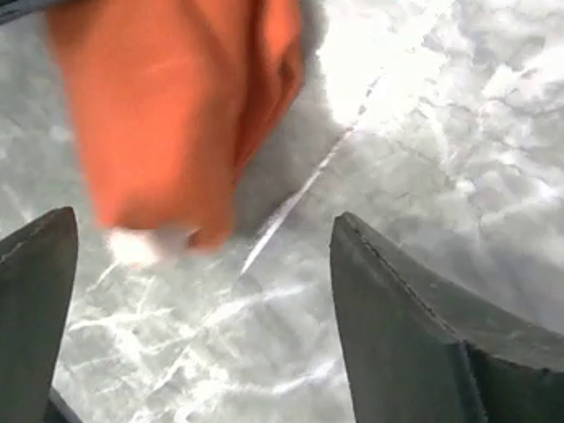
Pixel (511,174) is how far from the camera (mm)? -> 161 millimeters.
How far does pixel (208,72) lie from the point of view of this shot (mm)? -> 154 millimeters.
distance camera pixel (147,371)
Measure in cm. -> 23.4 centimeters.
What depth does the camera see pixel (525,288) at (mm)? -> 167 millimeters.
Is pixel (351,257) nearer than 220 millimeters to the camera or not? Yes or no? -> Yes.
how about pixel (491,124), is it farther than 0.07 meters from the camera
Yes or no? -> Yes.
